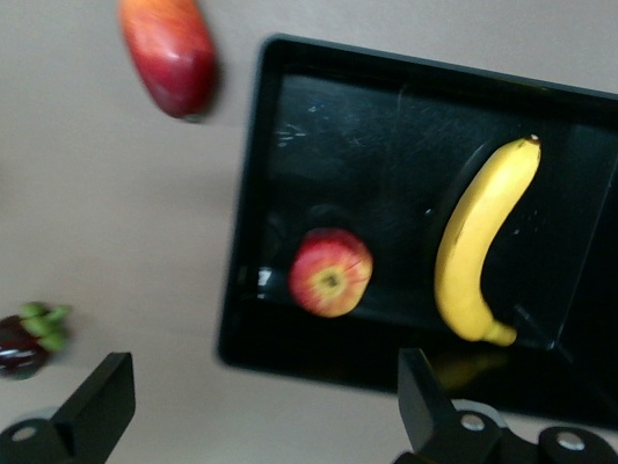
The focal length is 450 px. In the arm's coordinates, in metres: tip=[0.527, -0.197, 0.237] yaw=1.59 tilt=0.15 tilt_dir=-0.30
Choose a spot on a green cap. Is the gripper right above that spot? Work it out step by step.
Green cap: at (40, 326)
Where the gripper would land: (298, 197)
Error right in the image: about -0.238 m
Error up in the image: about -0.112 m
Image right, in the arm's axes = (cos(yaw), sin(yaw)) = (cos(1.59), sin(1.59)) = (-0.019, 1.000)
Image up, in the arm's axes = (-sin(yaw), cos(yaw)) = (-1.000, -0.019)
Move = error right * image right + error up * image up = -0.238 * (-0.019, 1.000) + (-0.112) * (-1.000, -0.019) = (0.117, -0.236) m
Goal = tip + move = (0.527, -0.197) + (0.117, -0.236) = (0.644, -0.433) m
Length of the move = sqrt(0.117^2 + (-0.236)^2) = 0.263 m
Lined up (within 0.02 m)? 0.263 >= 0.02, so no
